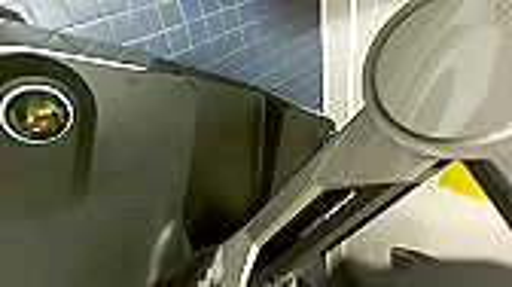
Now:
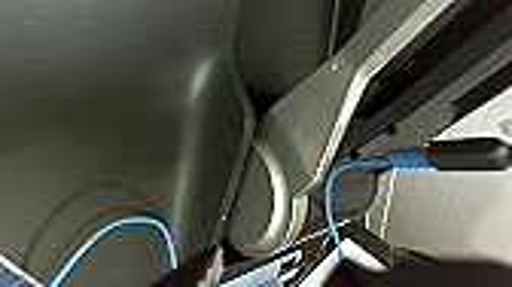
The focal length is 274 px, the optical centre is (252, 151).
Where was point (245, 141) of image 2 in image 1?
[191, 283]
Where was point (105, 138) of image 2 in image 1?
out of view
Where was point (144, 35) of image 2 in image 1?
[126, 230]
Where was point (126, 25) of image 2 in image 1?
[115, 229]
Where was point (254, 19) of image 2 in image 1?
[199, 186]
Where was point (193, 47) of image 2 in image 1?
[157, 226]
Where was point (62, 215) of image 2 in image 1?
out of view
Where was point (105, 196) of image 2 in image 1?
out of view
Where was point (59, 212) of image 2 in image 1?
out of view
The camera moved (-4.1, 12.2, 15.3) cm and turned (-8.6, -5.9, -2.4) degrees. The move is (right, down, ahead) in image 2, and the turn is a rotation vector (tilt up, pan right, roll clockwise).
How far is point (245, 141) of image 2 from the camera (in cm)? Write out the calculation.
In image 1: (191, 283)
Lens distortion: small
With the camera's turn undone = (191, 283) rotated by (8.6, 5.9, 2.4) degrees = (218, 232)
Disparity in y = 232 - 141 = 91 px
Pixels from centre = 232 - 151 = 81 px
Depth = (focal length * move down - pixels from centre * move ahead) / disparity = (274 * 12.2 - 81 * 15.3) / 91 = (3342.8 - 1239.3) / 91 = 2103.5 / 91 = 23.1 cm
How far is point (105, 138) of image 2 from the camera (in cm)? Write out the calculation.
In image 1: out of view, so can't triangulate
Depth ≈ 20.3 cm
